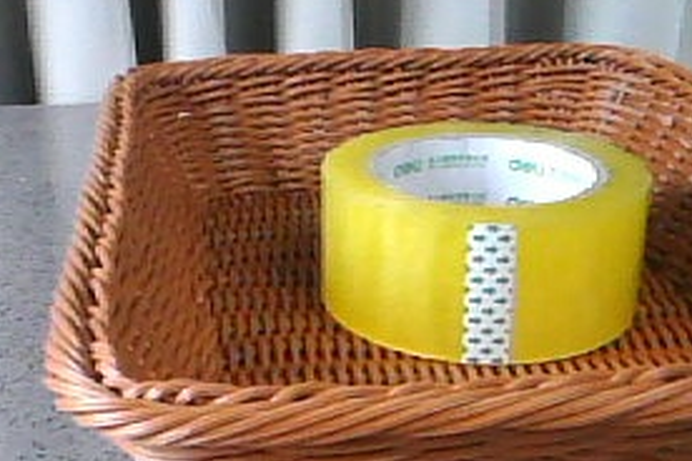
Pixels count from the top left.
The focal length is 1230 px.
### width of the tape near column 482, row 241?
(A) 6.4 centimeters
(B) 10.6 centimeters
B

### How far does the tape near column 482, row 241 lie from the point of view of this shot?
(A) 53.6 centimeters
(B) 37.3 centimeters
B

